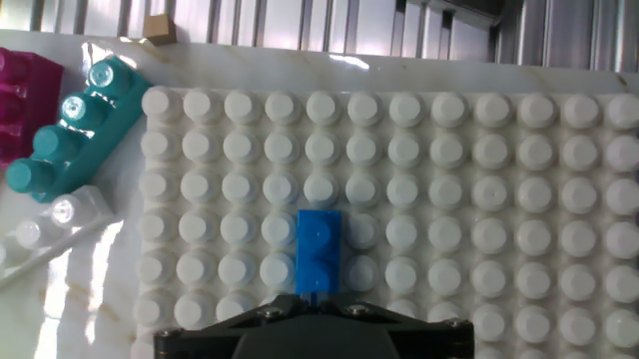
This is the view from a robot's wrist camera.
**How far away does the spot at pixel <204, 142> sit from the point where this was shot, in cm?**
34.4 centimetres.

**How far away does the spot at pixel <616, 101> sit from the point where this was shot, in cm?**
32.9 centimetres.

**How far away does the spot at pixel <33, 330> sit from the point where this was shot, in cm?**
38.7 centimetres.

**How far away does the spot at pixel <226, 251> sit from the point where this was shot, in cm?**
34.8 centimetres.

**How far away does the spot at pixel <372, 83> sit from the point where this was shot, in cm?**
38.2 centimetres.

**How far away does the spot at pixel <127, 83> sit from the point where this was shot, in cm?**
34.8 centimetres.

